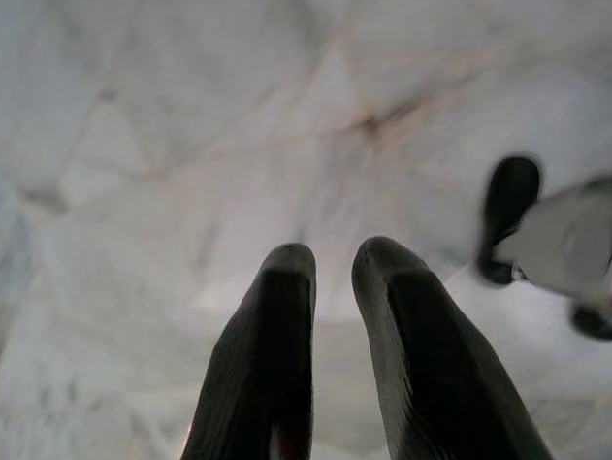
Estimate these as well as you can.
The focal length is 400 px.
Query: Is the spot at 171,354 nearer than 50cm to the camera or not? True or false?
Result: False.
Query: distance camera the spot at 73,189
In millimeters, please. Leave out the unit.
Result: 813
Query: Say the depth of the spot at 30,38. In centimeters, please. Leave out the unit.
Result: 81.9
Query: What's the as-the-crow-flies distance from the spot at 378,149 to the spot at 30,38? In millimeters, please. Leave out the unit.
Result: 773
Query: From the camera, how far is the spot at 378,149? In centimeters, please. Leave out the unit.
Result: 62.7
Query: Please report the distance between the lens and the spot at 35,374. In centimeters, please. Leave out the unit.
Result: 88.5
